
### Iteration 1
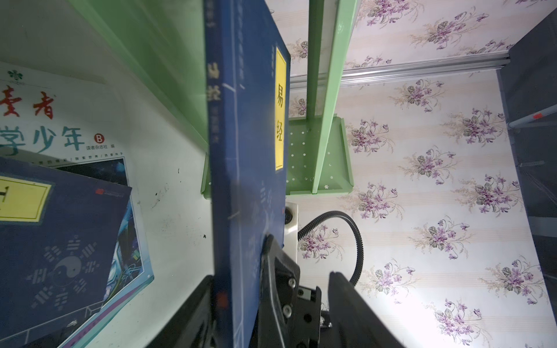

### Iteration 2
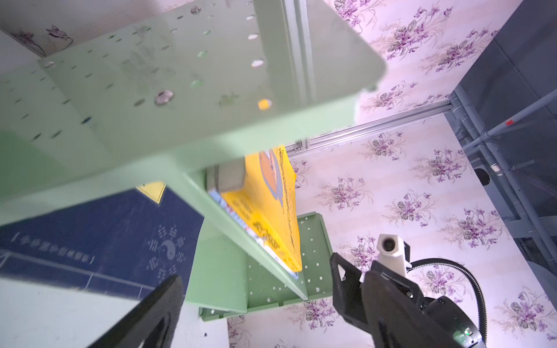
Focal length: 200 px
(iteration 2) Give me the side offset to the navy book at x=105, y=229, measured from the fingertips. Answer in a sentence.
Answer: The horizontal offset in the image from the tool tip to the navy book at x=105, y=229 is 14.0 cm to the left.
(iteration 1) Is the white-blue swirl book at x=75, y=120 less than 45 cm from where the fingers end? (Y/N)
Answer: Y
